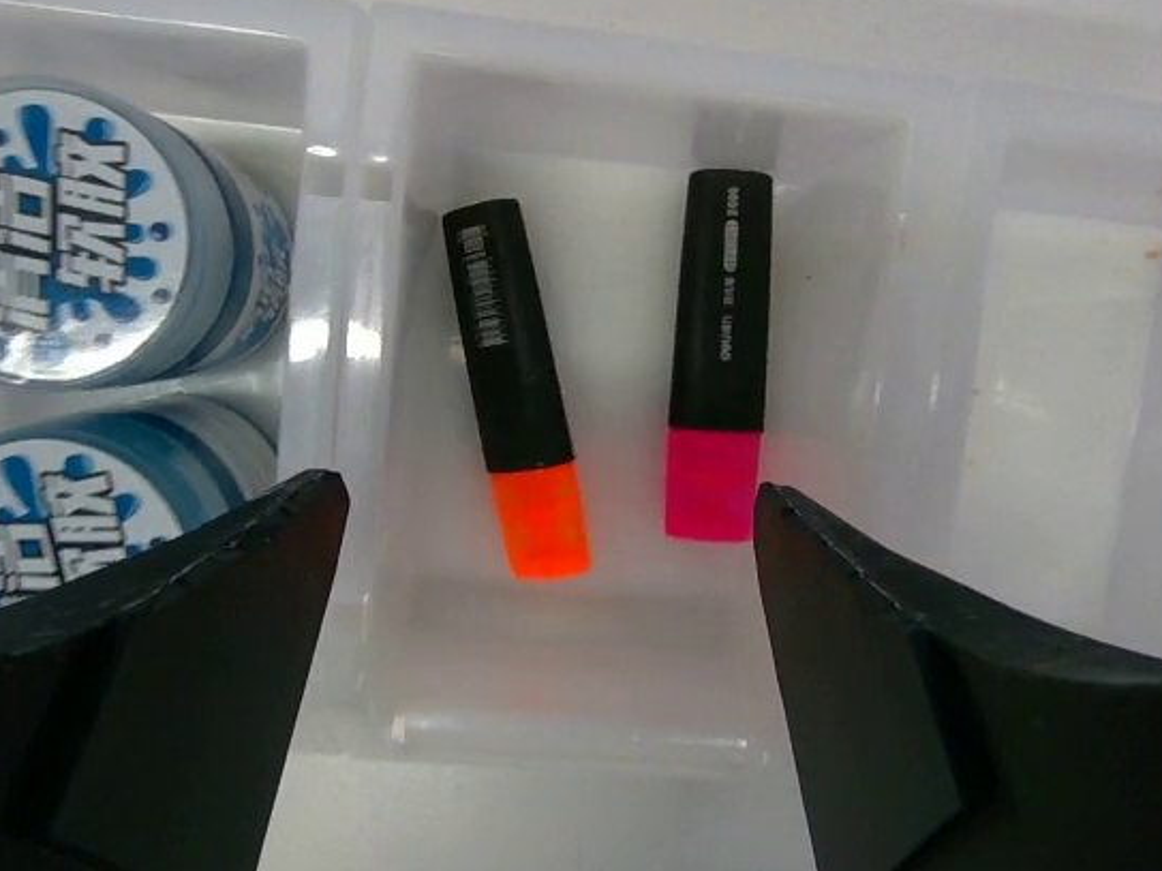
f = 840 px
How wide is the orange-capped marker located at (512,364), so I know how far to open the claw?

2.2 centimetres

What's the distance to the white tray from the camera position?

16.8 centimetres

Tell me the distance between the camera and the orange-capped marker located at (512,364).

22.5 centimetres

What is the maximum extent of the orange-capped marker located at (512,364)?

10.3 centimetres

How far back from the lens is the pink-capped marker located at (720,322)?

23.3 centimetres

